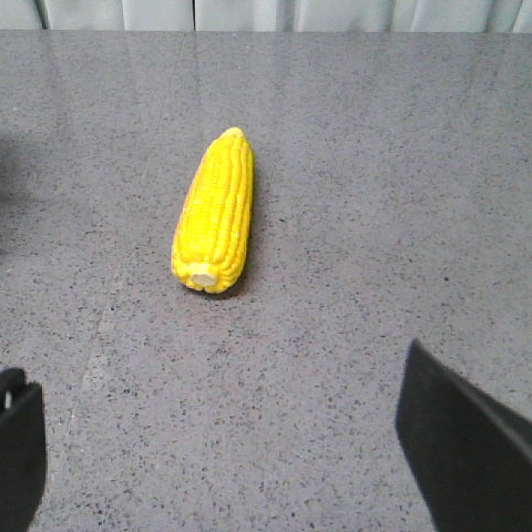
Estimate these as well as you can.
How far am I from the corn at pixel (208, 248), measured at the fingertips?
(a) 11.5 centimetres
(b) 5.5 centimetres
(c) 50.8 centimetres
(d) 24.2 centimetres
d
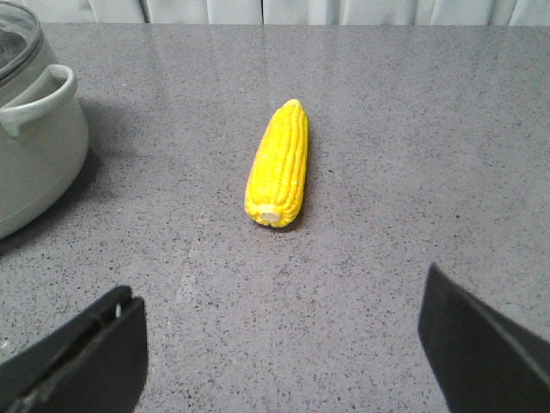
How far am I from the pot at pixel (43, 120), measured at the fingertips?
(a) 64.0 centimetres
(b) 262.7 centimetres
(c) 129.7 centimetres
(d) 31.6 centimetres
d
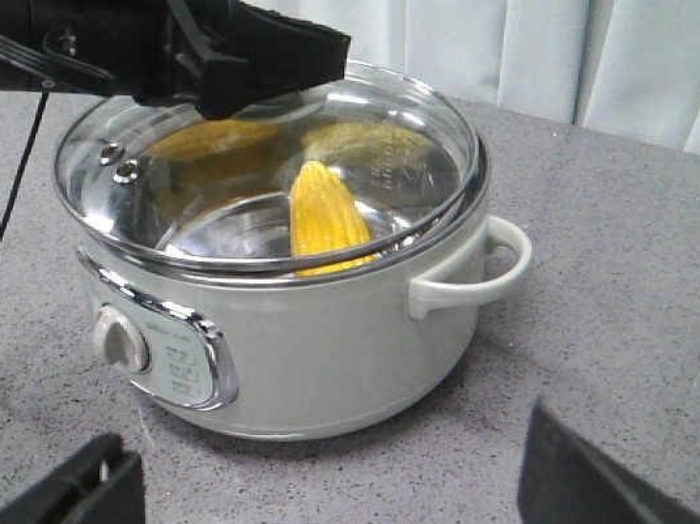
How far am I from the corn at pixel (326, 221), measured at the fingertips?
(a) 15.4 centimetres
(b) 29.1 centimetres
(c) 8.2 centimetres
b
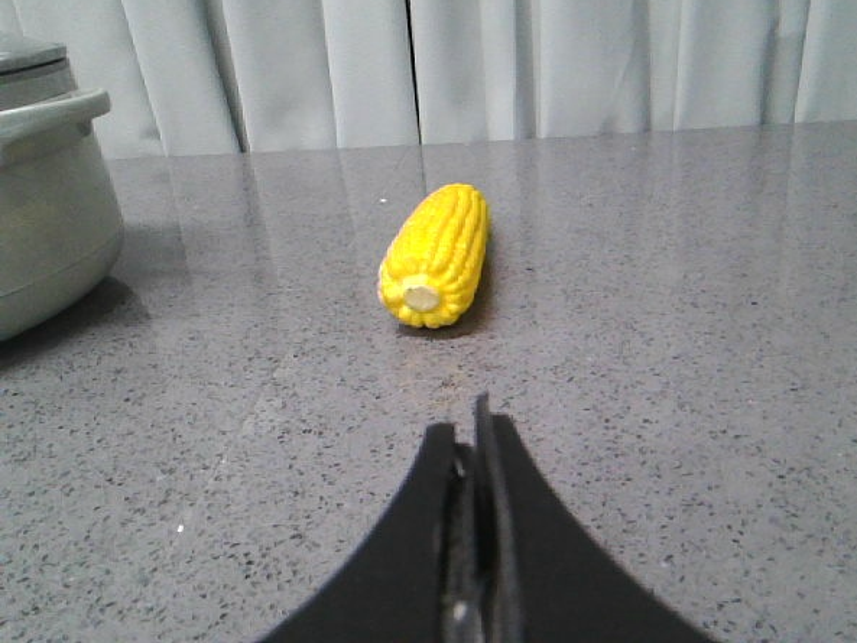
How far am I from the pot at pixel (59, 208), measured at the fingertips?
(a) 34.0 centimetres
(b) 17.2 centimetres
a
